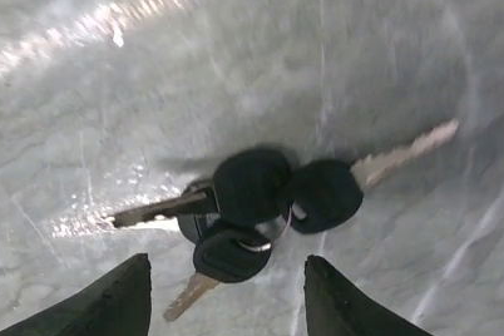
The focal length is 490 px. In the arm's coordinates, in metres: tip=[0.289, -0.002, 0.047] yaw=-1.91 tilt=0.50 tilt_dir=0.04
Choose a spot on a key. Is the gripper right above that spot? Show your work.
Key: at (232, 252)
Spot straight below the gripper: (244, 227)
Gap right in the image ≈ -0.005 m
Gap up in the image ≈ -0.012 m
Image right, in the arm's axes = (cos(yaw), sin(yaw)) = (cos(-1.91), sin(-1.91)) = (-0.333, -0.943)
Image up, in the arm's axes = (-sin(yaw), cos(yaw)) = (0.943, -0.333)
Move = gap right · image right + gap up · image up = -0.005 · (-0.333, -0.943) + (-0.012) · (0.943, -0.333) = (-0.010, 0.009) m
Target = tip + move = (0.289, -0.002) + (-0.010, 0.009) = (0.279, 0.007) m
Distance to move = √((-0.010)² + 0.009²) = 0.013 m
Lined up (within 0.02 m)? 0.013 < 0.02, so yes
